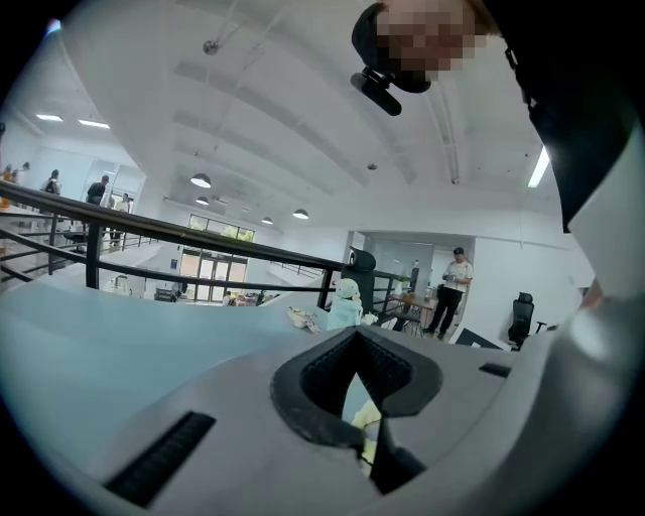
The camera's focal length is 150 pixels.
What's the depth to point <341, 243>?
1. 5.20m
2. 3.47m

1.

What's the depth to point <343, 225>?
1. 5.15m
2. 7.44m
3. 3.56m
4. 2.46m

1.

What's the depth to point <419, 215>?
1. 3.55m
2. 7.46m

1.

